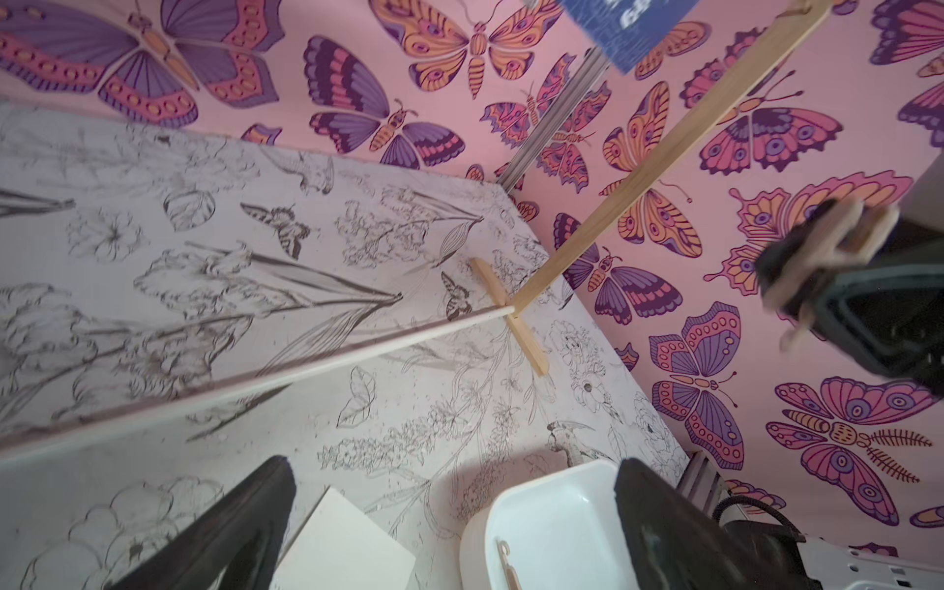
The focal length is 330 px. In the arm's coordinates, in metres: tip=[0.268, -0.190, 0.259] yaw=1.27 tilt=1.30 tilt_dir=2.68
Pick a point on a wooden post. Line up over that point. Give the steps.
Wooden post: at (801, 19)
Going straight down, the gripper lands at: (285, 578)
Error right in the picture ≈ 0.224 m
Error up in the picture ≈ 0.319 m
Picture right, in the arm's axes = (cos(yaw), sin(yaw)) = (cos(1.27), sin(1.27)) = (0.296, 0.955)
Picture up, in the arm's axes = (-sin(yaw), cos(yaw)) = (-0.955, 0.296)
Move = error right · picture right + error up · picture up = 0.224 · (0.296, 0.955) + 0.319 · (-0.955, 0.296) = (-0.238, 0.308) m
Target = tip + move = (0.268, -0.190) + (-0.238, 0.308) = (0.030, 0.118) m
Length of the move = √((-0.238)² + 0.308²) = 0.389 m
Already lined up (within 0.02 m)? 0.389 ≥ 0.02, so no
